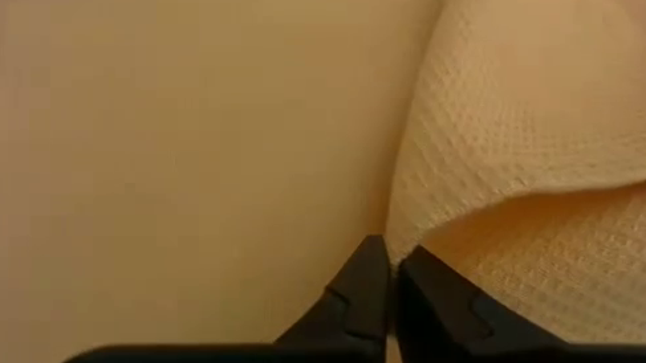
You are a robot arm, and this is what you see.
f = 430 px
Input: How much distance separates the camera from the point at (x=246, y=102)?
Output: roughly 14.2 centimeters
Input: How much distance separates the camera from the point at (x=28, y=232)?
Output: roughly 12.3 centimeters
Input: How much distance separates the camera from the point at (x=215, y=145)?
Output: roughly 13.7 centimeters
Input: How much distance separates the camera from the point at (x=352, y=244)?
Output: roughly 13.9 centimeters
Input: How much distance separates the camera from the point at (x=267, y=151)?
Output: roughly 14.0 centimeters
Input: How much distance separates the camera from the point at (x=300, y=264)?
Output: roughly 13.5 centimeters
